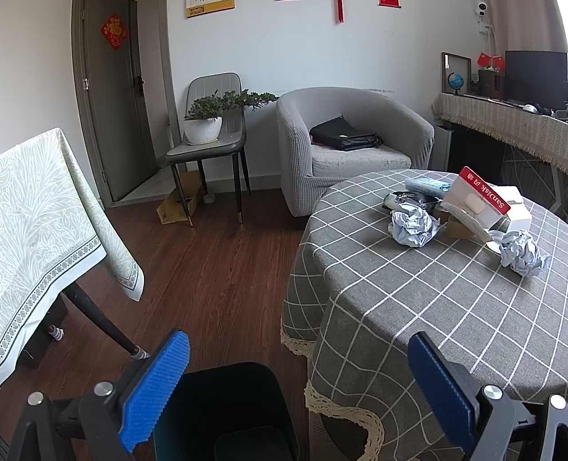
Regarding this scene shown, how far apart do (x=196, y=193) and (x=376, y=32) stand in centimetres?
159.2

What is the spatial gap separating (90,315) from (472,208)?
802 millimetres

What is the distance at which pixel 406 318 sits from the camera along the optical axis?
0.650 feet

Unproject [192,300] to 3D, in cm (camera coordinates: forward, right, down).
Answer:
(98.5, -35.0, 26.3)

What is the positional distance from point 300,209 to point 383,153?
19.01 inches

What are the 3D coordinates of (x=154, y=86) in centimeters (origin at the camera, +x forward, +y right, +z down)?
(229.5, -131.0, -148.6)

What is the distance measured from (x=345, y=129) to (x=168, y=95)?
1.176 meters

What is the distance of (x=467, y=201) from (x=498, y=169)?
5.495ft

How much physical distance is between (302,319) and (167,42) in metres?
1.891

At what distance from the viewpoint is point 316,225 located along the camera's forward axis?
336 millimetres

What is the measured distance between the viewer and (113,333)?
603 mm

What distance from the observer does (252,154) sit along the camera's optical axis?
1.755m

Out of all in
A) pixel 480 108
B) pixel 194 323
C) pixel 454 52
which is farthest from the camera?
pixel 454 52

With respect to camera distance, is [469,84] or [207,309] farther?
[469,84]

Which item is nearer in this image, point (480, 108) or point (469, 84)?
point (480, 108)

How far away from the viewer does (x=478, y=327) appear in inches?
6.90

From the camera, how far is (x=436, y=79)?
1.431 meters

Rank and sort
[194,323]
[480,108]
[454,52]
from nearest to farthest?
[194,323] → [480,108] → [454,52]

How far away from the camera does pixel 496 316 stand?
0.180 metres

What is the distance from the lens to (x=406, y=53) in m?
1.372

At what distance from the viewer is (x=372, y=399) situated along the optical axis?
0.222 metres

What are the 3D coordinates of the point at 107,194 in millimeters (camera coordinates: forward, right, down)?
(2008, -1519, -345)

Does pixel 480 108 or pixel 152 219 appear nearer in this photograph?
pixel 480 108
